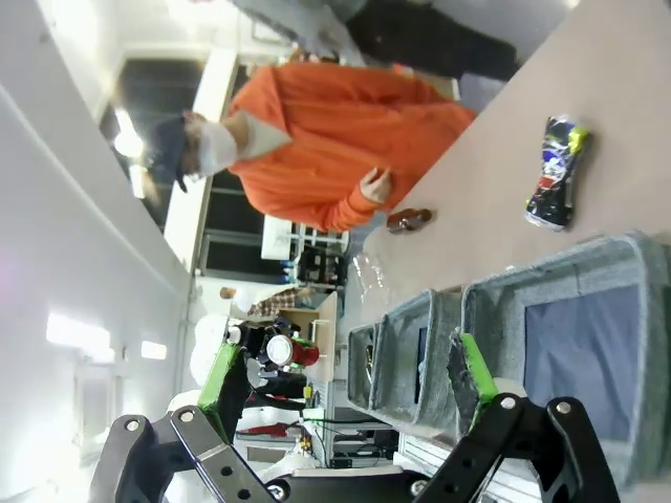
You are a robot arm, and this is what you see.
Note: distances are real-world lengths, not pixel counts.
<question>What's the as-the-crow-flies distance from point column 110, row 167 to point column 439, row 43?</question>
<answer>2.58 metres.</answer>
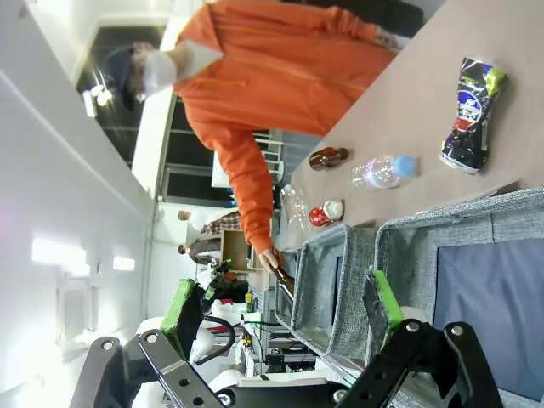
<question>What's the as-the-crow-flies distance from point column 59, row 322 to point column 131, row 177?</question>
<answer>2.42 metres.</answer>
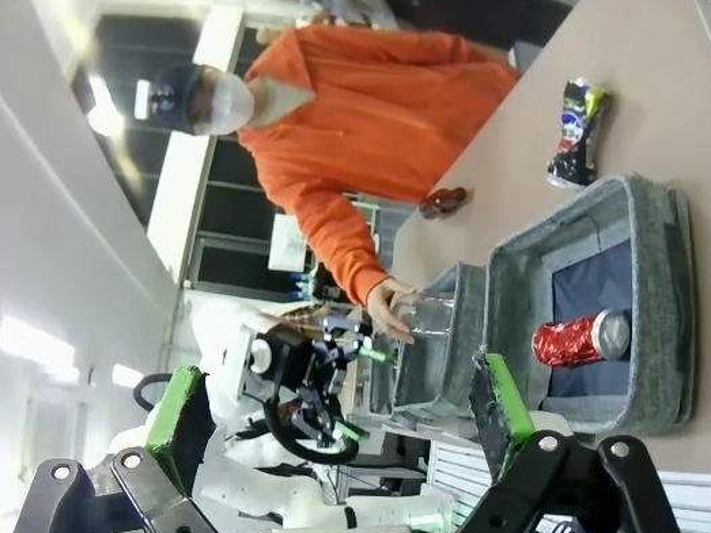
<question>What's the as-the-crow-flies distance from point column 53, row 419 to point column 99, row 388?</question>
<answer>0.83 metres.</answer>
